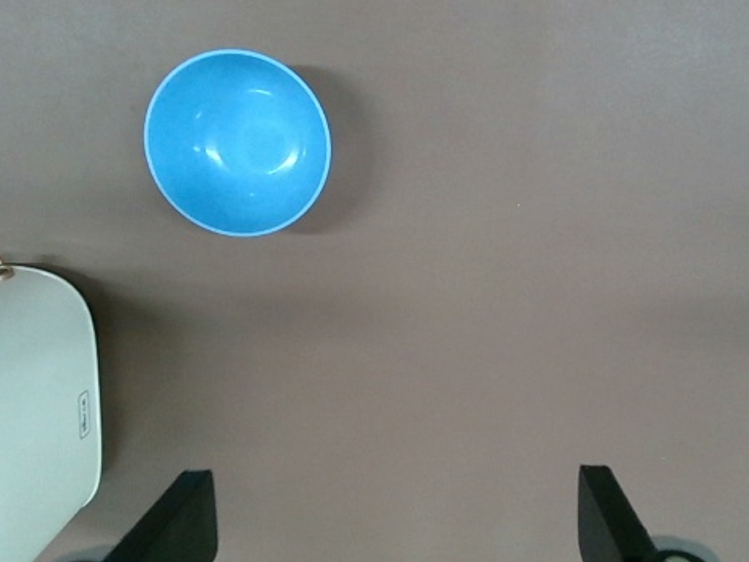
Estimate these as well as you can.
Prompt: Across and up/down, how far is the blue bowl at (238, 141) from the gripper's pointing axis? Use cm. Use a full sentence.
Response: To center the blue bowl at (238, 141) on the tool axis, the gripper moves 15.0 centimetres left and 11.7 centimetres up.

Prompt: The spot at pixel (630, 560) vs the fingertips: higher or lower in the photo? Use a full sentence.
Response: The spot at pixel (630, 560) is lower in the photo.

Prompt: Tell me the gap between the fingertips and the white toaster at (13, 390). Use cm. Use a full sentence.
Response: The white toaster at (13, 390) is located 38.6 centimetres from the end effector's fingertips.

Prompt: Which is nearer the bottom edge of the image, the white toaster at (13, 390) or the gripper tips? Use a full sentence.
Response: The gripper tips are closer to the bottom edge than the white toaster at (13, 390).

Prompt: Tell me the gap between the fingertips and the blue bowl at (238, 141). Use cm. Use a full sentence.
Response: The blue bowl at (238, 141) is located 38.4 centimetres from the end effector's fingertips.

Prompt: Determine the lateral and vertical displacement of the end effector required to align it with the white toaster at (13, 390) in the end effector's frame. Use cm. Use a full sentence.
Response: Aligning the claw with the white toaster at (13, 390) in the tool frame takes 28.5 centimetres left and 5.9 centimetres down.

